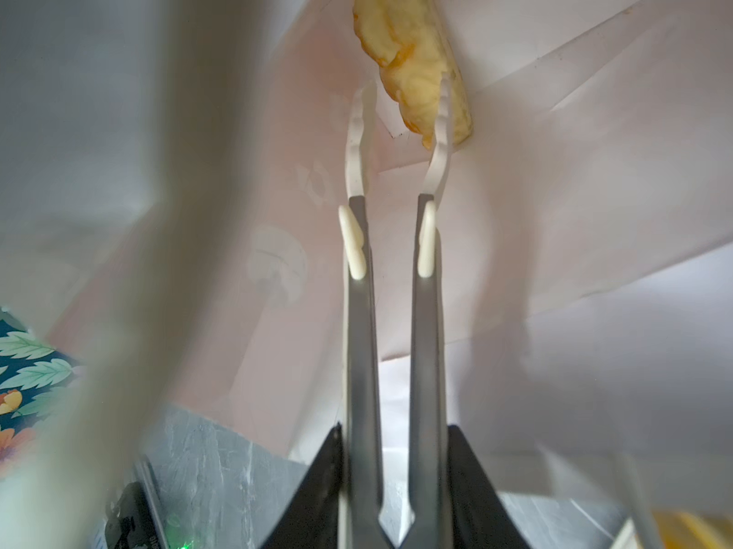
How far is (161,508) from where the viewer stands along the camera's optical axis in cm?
39.1

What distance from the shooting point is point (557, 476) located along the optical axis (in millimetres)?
177

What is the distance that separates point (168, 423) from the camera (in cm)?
41.9

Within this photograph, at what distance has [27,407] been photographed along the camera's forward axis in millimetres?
520

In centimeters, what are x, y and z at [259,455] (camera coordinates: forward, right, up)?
(31.8, -10.3, -16.6)

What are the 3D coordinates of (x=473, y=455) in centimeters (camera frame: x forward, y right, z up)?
(7.2, 2.5, -4.0)

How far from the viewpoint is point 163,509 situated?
389 millimetres

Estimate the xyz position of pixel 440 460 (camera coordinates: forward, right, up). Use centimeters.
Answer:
(7.3, 1.8, -4.1)

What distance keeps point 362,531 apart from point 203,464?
36.9 cm

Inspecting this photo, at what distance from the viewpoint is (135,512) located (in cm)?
39.8

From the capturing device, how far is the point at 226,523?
0.325m

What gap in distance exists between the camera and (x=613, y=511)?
0.522 ft

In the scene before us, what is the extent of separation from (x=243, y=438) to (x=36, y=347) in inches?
15.25

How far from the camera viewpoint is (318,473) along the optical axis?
2.89 inches
